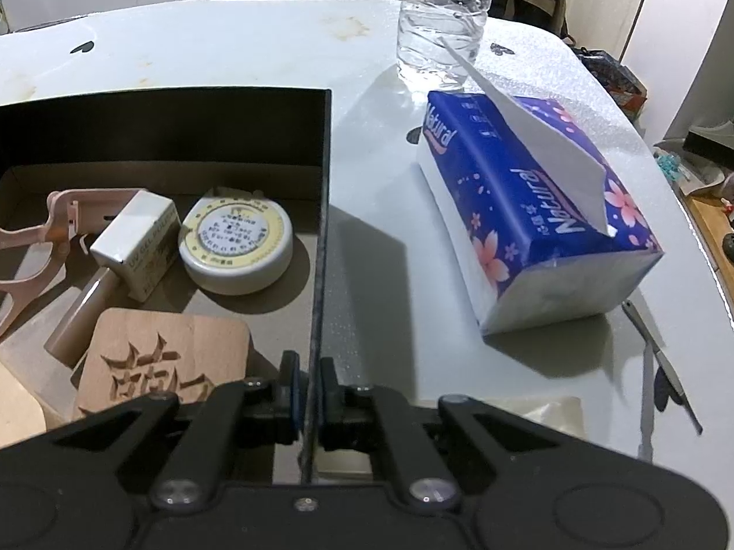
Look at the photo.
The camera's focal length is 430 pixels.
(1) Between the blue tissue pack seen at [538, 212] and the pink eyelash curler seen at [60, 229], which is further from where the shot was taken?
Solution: The pink eyelash curler.
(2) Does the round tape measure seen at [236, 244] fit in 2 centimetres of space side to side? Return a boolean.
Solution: False
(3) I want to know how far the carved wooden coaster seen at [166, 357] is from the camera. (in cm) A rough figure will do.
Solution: Around 15 centimetres.
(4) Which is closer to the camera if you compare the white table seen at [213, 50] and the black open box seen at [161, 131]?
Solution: The black open box.
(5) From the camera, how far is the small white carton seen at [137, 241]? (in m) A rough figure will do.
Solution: Around 0.17 metres.
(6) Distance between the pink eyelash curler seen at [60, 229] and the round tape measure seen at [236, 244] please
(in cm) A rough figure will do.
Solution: Around 9 centimetres.
